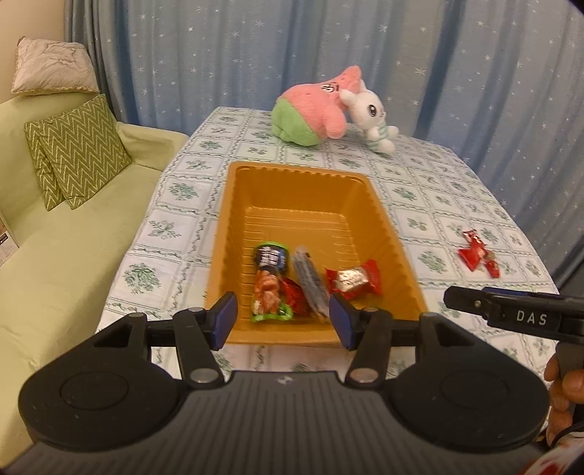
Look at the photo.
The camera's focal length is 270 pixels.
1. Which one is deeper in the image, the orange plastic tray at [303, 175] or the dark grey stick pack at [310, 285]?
the orange plastic tray
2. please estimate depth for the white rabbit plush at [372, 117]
roughly 56.3 cm
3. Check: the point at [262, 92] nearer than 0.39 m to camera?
no
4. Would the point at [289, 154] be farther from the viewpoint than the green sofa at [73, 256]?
no
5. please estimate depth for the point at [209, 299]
roughly 22.3 cm
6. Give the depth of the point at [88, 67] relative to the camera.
roughly 81.0 cm
